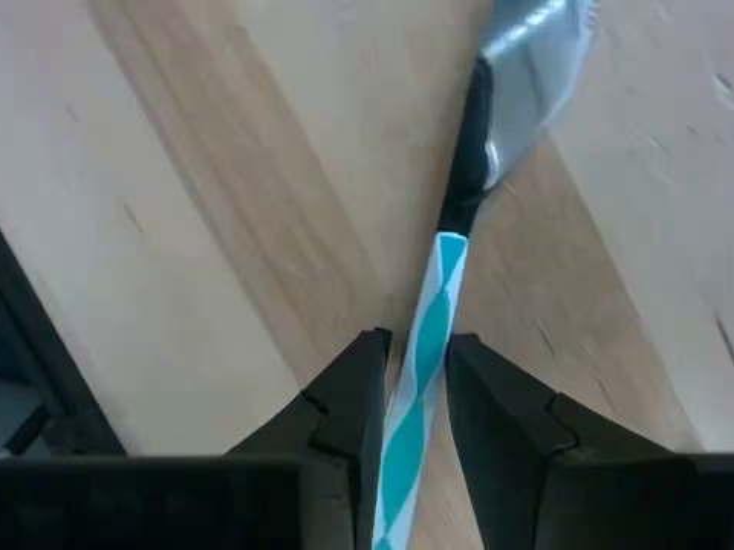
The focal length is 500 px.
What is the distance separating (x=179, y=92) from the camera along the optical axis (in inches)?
4.08

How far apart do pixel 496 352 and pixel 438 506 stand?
0.040 metres

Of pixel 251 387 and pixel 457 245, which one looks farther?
pixel 251 387

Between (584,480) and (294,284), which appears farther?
(294,284)

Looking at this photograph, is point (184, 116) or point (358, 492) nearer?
point (358, 492)

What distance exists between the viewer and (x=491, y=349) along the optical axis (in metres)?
0.093

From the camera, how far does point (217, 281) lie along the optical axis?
112mm

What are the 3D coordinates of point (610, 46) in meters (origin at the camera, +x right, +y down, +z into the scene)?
(0.039, -0.037, 0.079)

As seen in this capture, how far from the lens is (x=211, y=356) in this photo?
0.117 metres

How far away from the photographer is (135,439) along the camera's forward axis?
0.131 meters

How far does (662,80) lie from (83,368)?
143mm

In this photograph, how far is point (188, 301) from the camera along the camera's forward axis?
115 mm

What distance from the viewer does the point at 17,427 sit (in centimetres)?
14.2

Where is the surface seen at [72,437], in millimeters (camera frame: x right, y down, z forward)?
(-78, 43, 133)

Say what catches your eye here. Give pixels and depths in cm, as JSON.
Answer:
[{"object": "steel knife", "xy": [430, 330], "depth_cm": 9.5}]

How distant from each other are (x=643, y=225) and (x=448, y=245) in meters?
0.033

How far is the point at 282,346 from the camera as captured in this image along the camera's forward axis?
0.111 metres

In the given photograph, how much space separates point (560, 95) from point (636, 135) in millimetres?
14
